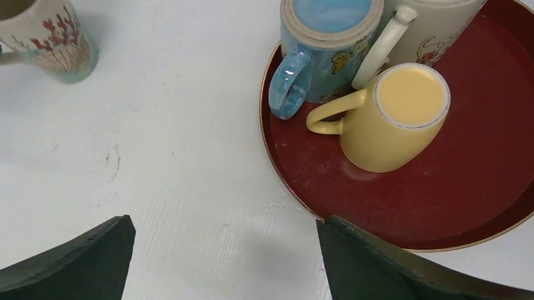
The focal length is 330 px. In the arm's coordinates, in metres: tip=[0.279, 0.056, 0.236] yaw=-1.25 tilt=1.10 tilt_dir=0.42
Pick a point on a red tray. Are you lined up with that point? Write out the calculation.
Red tray: at (471, 187)
Spot straight below the gripper: (262, 236)
Error right in the picture ≈ 0.213 m
Error up in the picture ≈ 0.045 m
Picture right, in the arm's axes = (cos(yaw), sin(yaw)) = (cos(-1.25), sin(-1.25)) = (0.315, -0.949)
Picture up, in the arm's axes = (-sin(yaw), cos(yaw)) = (0.949, 0.315)
Move = error right × picture right + error up × picture up = 0.213 × (0.315, -0.949) + 0.045 × (0.949, 0.315) = (0.110, -0.188) m
New position = tip + move = (0.279, 0.056) + (0.110, -0.188) = (0.389, -0.132) m
Distance to move = √(0.110² + (-0.188)²) = 0.218 m
Lined up (within 0.02 m)? 0.218 ≥ 0.02, so no
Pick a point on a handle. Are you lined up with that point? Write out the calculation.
Handle: at (406, 14)
Spot straight below the gripper: (262, 236)
Error right in the picture ≈ 0.132 m
Error up in the picture ≈ 0.175 m
Picture right, in the arm's axes = (cos(yaw), sin(yaw)) = (cos(-1.25), sin(-1.25)) = (0.315, -0.949)
Picture up, in the arm's axes = (-sin(yaw), cos(yaw)) = (0.949, 0.315)
Move = error right × picture right + error up × picture up = 0.132 × (0.315, -0.949) + 0.175 × (0.949, 0.315) = (0.208, -0.070) m
New position = tip + move = (0.279, 0.056) + (0.208, -0.070) = (0.487, -0.014) m
Distance to move = √(0.208² + (-0.070)²) = 0.219 m
Lined up (within 0.02 m)? 0.219 ≥ 0.02, so no
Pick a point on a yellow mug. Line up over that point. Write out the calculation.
Yellow mug: at (390, 126)
Spot straight below the gripper: (262, 236)
Error right in the picture ≈ 0.110 m
Error up in the picture ≈ 0.080 m
Picture right, in the arm's axes = (cos(yaw), sin(yaw)) = (cos(-1.25), sin(-1.25)) = (0.315, -0.949)
Picture up, in the arm's axes = (-sin(yaw), cos(yaw)) = (0.949, 0.315)
Move = error right × picture right + error up × picture up = 0.110 × (0.315, -0.949) + 0.080 × (0.949, 0.315) = (0.111, -0.079) m
New position = tip + move = (0.279, 0.056) + (0.111, -0.079) = (0.390, -0.023) m
Distance to move = √(0.111² + (-0.079)²) = 0.136 m
Lined up already (within 0.02 m)? 0.136 ≥ 0.02, so no
